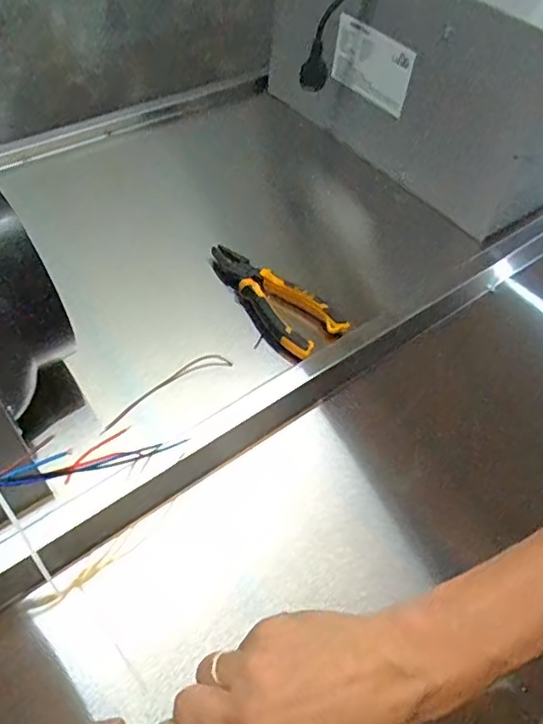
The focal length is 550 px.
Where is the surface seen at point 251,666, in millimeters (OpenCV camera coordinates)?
(-10, 155, 280)

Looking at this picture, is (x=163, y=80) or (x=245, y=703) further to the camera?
(x=163, y=80)

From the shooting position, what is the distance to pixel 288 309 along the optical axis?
552 mm

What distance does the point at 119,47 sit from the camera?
1211 millimetres

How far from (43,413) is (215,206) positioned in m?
0.62

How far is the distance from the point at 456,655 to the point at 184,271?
0.94 meters

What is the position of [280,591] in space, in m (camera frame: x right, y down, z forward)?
(0.008, 0.194, 0.465)

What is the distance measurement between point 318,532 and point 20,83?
120.9 centimetres

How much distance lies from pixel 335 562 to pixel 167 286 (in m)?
0.79

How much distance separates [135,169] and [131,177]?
0.76 inches

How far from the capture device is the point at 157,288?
1.15 m

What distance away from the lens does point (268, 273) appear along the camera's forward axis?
551 mm

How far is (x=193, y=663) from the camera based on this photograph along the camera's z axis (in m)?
0.42

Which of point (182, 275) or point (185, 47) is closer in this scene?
point (182, 275)

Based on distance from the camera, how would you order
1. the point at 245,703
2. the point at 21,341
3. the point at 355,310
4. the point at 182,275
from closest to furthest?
the point at 245,703
the point at 21,341
the point at 355,310
the point at 182,275

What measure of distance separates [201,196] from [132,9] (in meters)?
0.52

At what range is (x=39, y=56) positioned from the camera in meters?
1.19

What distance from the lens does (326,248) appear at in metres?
0.93

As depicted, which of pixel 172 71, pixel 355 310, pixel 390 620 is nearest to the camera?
pixel 390 620

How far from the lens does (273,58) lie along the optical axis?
765 millimetres

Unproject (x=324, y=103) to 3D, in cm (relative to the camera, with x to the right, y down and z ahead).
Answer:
(7.0, -34.4, 73.1)

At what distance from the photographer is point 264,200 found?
37.23 inches
